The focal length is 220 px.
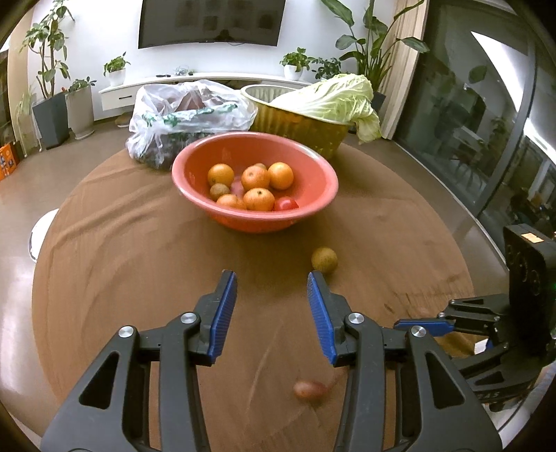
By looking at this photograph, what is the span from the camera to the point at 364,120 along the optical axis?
14.44 inches

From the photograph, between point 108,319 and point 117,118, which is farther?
point 117,118

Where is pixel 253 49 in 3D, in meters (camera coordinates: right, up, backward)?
(-0.221, 1.727, -1.570)

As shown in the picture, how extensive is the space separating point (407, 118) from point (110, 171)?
3.303 m

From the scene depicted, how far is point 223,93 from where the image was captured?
0.388 meters

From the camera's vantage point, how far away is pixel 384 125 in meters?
2.435

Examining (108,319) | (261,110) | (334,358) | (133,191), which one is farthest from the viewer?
(261,110)

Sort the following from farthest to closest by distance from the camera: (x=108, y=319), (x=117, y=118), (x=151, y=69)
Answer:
(x=117, y=118) > (x=151, y=69) > (x=108, y=319)

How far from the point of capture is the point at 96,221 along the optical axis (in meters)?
0.229

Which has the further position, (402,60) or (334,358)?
(402,60)

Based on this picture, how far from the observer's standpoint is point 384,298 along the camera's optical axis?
0.762 feet

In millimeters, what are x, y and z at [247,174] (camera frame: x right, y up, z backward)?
(-44, 75, -307)

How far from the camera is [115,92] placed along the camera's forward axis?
4.178 ft

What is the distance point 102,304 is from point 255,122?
39.2 cm

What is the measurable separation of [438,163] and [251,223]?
3152mm

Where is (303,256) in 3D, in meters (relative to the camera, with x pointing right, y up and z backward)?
(0.031, -0.037, -0.261)

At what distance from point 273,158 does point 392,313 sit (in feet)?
0.978

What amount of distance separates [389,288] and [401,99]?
9.490 feet

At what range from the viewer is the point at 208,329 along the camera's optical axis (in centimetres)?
6.7

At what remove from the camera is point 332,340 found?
7.0 centimetres

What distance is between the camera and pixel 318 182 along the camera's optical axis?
0.298 m

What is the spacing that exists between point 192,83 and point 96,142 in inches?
71.04

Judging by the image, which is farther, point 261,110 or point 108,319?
point 261,110
